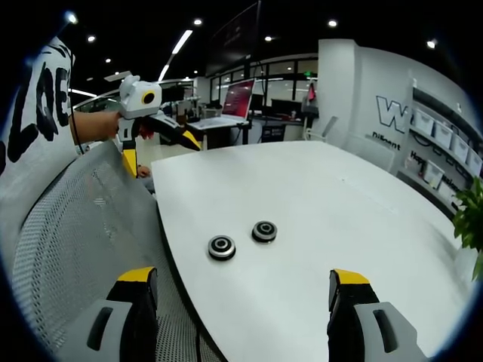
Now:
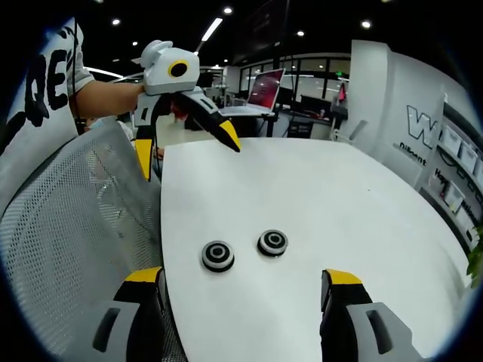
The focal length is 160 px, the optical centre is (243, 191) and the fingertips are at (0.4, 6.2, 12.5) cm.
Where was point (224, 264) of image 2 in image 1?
[228, 253]
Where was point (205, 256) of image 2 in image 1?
[211, 248]
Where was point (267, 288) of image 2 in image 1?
[267, 268]
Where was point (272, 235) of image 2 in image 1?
[263, 225]
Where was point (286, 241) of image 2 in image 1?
[275, 228]
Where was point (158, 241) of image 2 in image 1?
[160, 243]
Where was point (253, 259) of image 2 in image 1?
[251, 246]
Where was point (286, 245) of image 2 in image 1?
[276, 231]
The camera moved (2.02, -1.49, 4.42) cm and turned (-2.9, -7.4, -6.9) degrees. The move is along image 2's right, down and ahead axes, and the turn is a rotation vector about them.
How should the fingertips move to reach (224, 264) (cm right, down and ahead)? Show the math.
Same point in image 1: (228, 253)
Lens distortion: too large to triangulate
Estimated depth ≈ 18.2 cm
Right of the camera ≈ -2.3 cm
Down from the camera ≈ 9.0 cm
From the fingertips = (right, down, depth) − fingertips = (-2.3, 9.0, 18.2) − (0.4, 6.2, 12.5) = (-2.7, 2.8, 5.7) cm
If I closed now, would that point be between the fingertips? no
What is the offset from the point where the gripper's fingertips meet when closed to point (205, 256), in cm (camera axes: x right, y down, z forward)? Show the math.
Same point in image 1: (211, 248)
Lens distortion: small
Without the rotation = (211, 248) rotated by (2.9, 7.4, 6.9) degrees = (226, 235)
Disparity in x = 226 − 205 = 21 px
Pixels from centre = 226 − 243 = -17 px
Depth = (focal length × move right − pixels from centre × move ahead) / disparity = (160 × 2.02 − (-17) × 4.42) / 21 = (323.2 − (-75.14)) / 21 = 398.34 / 21 = 19.0 cm
Right of the camera ≈ -4.9 cm
Down from the camera ≈ 8.4 cm
From the fingertips = (right, down, depth) − fingertips = (-4.9, 8.4, 19.0) − (0.4, 6.2, 12.5) = (-5.3, 2.2, 6.5) cm
If I closed now, would that point be between the fingertips? no
